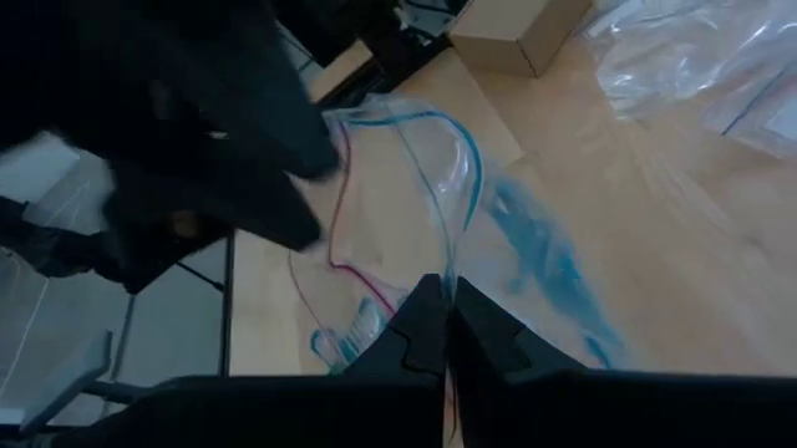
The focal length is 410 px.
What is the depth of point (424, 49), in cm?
51.4
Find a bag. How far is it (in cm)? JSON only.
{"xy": [488, 237], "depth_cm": 31.9}
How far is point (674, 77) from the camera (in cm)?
31.9
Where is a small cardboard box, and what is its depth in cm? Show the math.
Location: (507, 35)
Edges: (451, 38), (565, 38)
Size in pixels = 565 - 451 = 114 px
Actual size ≈ 11.7 cm
Distance = focal length · actual size / size in pixels = 410 · 11.7 / 114 = 42.1 cm
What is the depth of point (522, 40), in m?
0.374
